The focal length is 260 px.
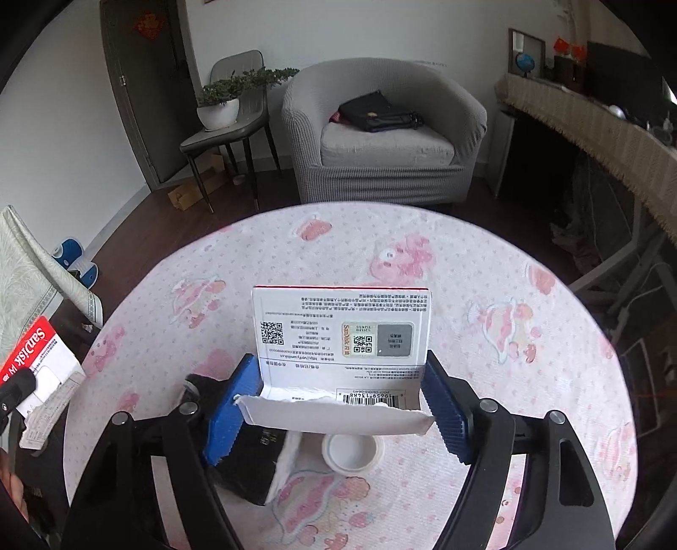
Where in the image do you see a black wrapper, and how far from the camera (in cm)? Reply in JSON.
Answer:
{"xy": [250, 466], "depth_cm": 9.5}

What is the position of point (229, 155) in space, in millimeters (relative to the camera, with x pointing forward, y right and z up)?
(1372, -676, 808)

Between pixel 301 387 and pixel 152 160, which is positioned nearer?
pixel 301 387

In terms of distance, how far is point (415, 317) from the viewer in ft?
0.33

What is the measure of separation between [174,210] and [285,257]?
1638 mm

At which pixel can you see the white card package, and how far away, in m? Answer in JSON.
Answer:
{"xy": [341, 339], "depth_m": 0.105}

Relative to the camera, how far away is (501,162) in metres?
1.03

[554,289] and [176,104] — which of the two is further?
[176,104]

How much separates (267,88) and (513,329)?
152.8cm

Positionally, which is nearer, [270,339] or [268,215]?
[270,339]

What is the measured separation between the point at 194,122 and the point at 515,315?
288.8 centimetres

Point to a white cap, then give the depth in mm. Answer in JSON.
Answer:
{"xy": [351, 453], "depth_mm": 116}

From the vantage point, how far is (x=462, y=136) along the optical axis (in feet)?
2.38

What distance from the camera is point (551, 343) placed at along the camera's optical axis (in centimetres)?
13.8

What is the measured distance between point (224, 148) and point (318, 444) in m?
1.80

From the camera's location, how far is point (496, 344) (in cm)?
14.6

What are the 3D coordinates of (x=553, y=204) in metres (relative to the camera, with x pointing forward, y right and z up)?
(1.036, 1.219, 0.454)

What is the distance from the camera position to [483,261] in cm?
19.5

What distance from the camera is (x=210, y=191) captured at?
56.33 inches

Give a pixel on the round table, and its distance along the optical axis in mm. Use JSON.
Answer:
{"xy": [487, 381], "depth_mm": 132}

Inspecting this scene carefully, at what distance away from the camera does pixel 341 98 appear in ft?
3.31
